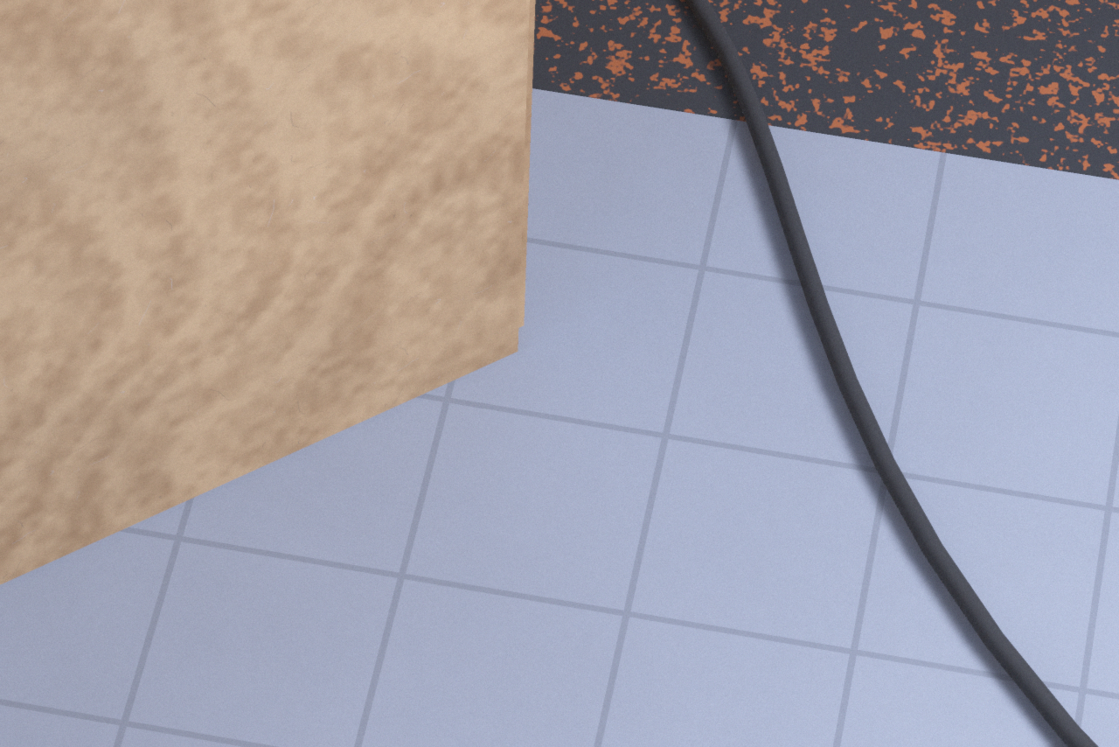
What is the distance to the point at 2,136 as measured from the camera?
2.085 ft

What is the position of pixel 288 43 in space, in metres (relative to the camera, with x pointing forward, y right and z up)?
(0.654, -0.038, 0.046)

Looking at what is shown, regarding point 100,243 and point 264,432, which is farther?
point 264,432

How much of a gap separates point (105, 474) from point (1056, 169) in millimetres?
168

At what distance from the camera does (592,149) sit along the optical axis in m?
0.767

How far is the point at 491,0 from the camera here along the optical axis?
672 millimetres

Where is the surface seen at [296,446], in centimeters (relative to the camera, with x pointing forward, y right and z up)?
(72.6, -4.0, -1.1)

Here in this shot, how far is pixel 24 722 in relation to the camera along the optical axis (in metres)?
0.694

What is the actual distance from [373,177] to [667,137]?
94 mm

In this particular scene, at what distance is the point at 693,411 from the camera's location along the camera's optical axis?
734 millimetres

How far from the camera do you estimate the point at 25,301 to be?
0.664 meters

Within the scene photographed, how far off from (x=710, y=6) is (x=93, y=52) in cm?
17.4

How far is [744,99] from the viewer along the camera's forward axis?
770 mm

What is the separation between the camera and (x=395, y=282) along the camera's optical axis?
27.91 inches

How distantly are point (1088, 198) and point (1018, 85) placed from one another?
26 millimetres

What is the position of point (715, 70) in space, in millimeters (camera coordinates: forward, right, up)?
(778, 26, 50)

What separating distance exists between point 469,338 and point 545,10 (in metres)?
0.079

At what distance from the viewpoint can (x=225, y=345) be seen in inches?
27.44

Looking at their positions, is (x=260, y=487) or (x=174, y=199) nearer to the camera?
(x=174, y=199)

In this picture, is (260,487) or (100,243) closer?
(100,243)
